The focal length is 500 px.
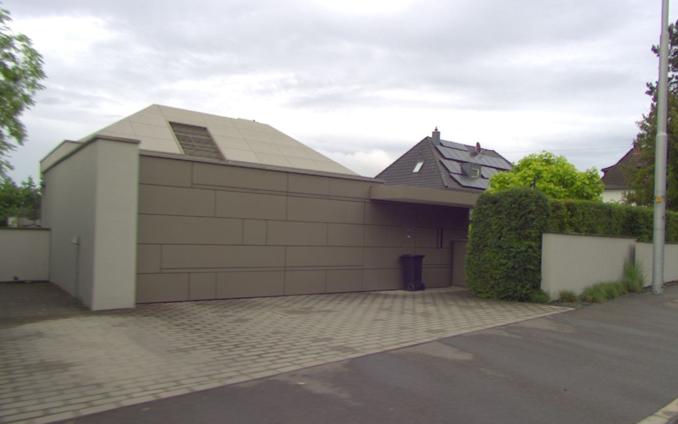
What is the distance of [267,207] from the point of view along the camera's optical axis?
1075 centimetres

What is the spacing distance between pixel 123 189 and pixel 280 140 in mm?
23041

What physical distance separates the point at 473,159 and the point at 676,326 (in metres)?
34.7

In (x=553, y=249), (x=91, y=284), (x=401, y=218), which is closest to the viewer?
(x=91, y=284)

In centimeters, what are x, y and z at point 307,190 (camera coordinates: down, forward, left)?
(-45, 1135, 71)

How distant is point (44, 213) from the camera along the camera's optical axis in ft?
46.2

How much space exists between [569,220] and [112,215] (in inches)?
399

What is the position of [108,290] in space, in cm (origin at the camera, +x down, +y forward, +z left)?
(127, 843, 389)

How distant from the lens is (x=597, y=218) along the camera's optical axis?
1305cm

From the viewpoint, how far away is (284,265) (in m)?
11.0

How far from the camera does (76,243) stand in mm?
9501

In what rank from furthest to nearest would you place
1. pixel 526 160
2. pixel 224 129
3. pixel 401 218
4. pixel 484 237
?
pixel 224 129 → pixel 526 160 → pixel 401 218 → pixel 484 237

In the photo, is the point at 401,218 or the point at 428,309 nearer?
the point at 428,309

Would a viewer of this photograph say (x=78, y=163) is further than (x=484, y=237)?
No

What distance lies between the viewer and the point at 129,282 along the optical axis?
28.4 feet

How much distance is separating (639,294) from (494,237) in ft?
11.8

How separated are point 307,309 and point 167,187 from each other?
348cm

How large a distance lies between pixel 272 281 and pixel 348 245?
2.18 metres

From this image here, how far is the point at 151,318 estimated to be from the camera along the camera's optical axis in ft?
24.6

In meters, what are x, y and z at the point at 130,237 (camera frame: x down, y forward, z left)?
(0.43, 8.65, 3.60)

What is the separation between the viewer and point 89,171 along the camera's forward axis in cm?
899

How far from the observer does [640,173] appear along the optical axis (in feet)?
97.3
